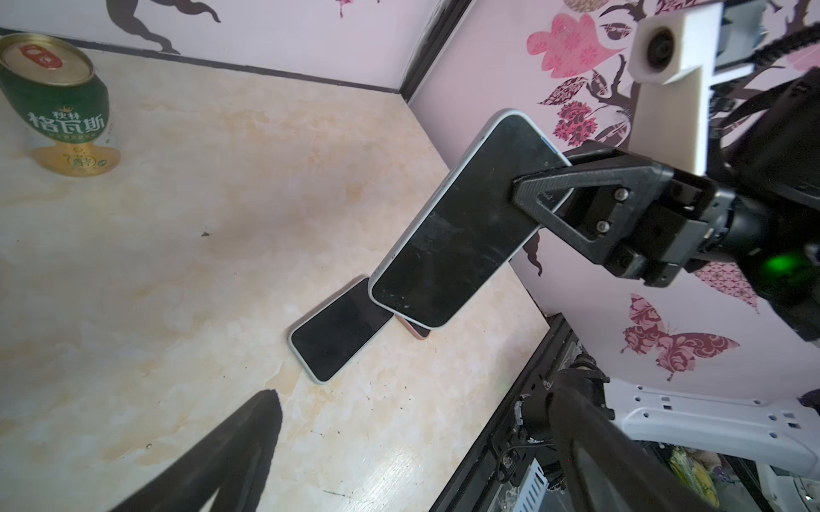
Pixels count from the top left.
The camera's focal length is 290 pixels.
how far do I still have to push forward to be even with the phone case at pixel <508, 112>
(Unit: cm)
About 10.9 centimeters.
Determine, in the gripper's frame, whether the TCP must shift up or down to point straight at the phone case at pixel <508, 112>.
Up.
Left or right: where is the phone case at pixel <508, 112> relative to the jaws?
Right.
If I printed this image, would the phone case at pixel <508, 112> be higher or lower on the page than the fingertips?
Higher.
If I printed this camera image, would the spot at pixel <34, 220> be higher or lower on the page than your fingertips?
Higher.
